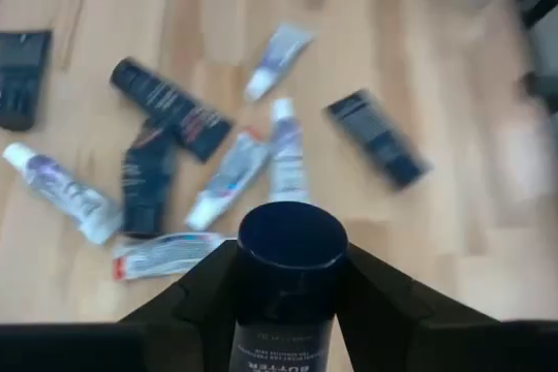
In distance from the camera, the dark tube at pixel [292, 237] compared with the white tube at pixel [247, 155] is closer.
In image terms, the vertical direction the dark tube at pixel [292, 237] must move to reach the white tube at pixel [247, 155] is up.
